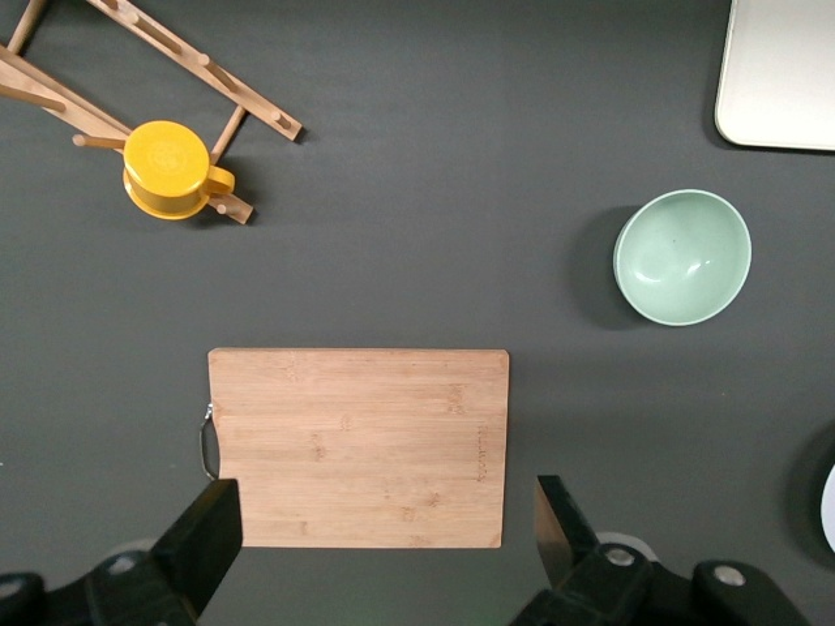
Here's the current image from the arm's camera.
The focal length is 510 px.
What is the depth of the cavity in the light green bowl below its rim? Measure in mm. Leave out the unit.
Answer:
45
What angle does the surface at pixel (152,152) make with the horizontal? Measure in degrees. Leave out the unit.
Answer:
29
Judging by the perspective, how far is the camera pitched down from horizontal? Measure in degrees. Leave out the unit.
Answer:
81
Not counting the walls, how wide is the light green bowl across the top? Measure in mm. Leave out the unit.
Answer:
122
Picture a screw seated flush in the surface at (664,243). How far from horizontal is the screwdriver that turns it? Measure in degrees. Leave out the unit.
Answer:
83
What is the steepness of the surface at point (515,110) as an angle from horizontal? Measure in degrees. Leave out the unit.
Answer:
0
